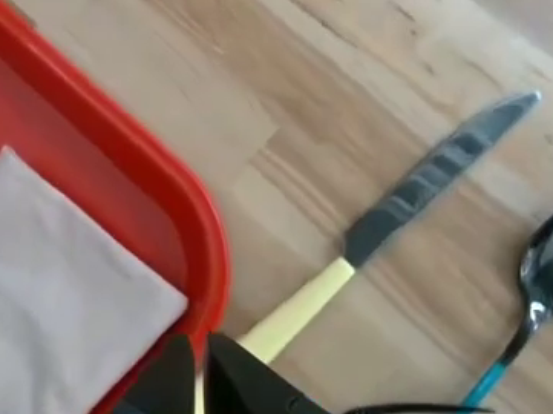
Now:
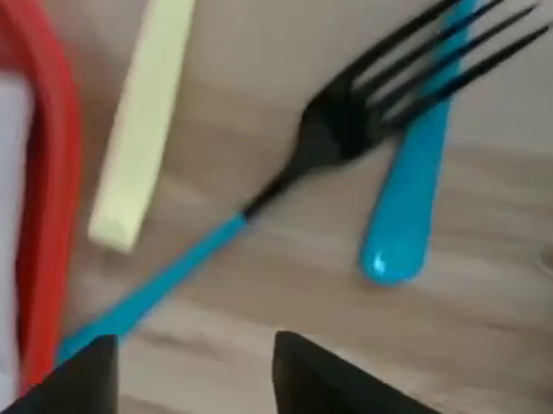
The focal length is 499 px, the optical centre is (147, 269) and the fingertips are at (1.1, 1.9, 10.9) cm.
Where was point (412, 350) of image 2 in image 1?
out of view
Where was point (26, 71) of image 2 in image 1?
[189, 290]
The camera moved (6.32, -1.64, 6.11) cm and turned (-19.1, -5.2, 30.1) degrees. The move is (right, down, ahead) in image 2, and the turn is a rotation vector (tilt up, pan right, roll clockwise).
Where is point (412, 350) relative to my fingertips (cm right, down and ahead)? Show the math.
In image 1: out of view, so can't triangulate
Estimated depth ≈ 19.0 cm
Right of the camera = (x - centre x) · depth / focal length = (412 - 147) · 19.0 / 499 = 10.1 cm
Down from the camera = (y - centre y) · depth / focal length = (350 - 269) · 19.0 / 499 = 3.1 cm
From the fingertips = (right, down, depth) - fingertips = (10.1, 3.1, 19.0) - (1.1, 1.9, 10.9) = (9.0, 1.2, 8.1) cm
Is that point where the fingertips would close? no
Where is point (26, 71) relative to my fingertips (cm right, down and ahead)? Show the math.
In image 1: (189, 290)
Lens distortion: small
Without the rotation = (189, 290) rotated by (19.1, 5.2, -30.1) degrees = (197, 88)
Parallax in x = 197 - 26 = 171 px
Pixels from centre = 197 - 147 = 50 px
Depth = (focal length · move right - pixels from centre · move ahead) / parallax = (499 · 6.32 - 50 · 6.11) / 171 = (3153.68 - 305.5) / 171 = 2848.18 / 171 = 16.7 cm
Right of the camera = (x - centre x) · depth / focal length = (26 - 147) · 16.7 / 499 = -4.0 cm
Down from the camera = (y - centre y) · depth / focal length = (71 - 269) · 16.7 / 499 = -6.6 cm
From the fingertips = (right, down, depth) - fingertips = (-4.0, -6.6, 16.7) - (1.1, 1.9, 10.9) = (-5.1, -8.5, 5.8) cm
Is that point where the fingertips would close? no
